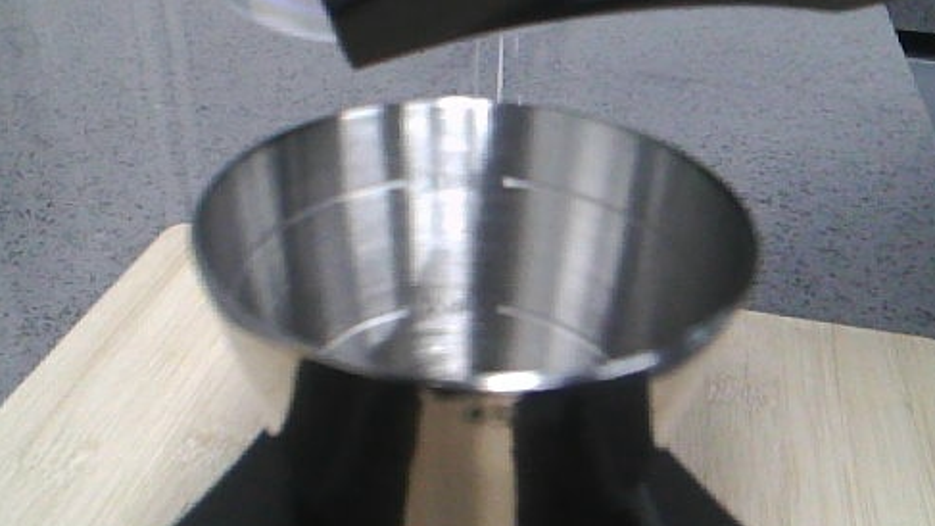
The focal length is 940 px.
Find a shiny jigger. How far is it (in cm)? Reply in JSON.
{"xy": [454, 283], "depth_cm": 10.9}
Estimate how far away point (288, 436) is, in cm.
7.9
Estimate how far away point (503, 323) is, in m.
0.11
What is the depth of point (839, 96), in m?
0.52
